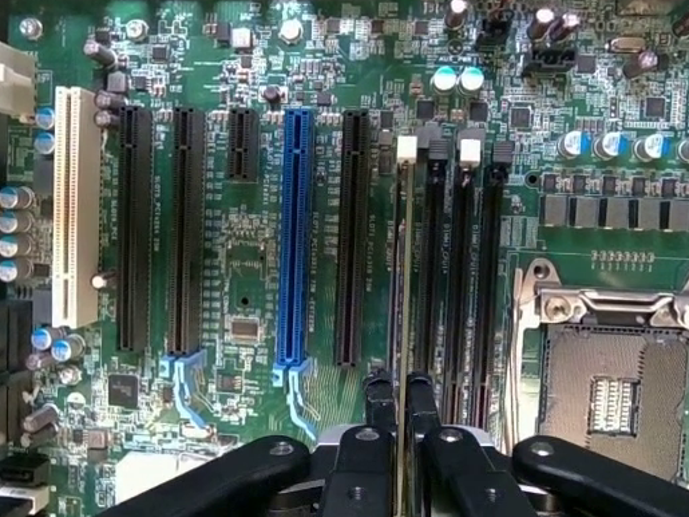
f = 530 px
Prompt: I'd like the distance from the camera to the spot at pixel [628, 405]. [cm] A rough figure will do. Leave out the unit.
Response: 18

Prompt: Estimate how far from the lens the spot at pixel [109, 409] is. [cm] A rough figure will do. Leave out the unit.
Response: 21

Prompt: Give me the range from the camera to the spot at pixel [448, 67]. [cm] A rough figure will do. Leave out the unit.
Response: 18

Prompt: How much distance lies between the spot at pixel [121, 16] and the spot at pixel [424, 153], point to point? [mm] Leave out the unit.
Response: 124

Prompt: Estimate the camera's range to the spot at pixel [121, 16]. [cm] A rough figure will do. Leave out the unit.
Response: 19

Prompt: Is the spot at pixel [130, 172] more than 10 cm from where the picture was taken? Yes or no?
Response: yes

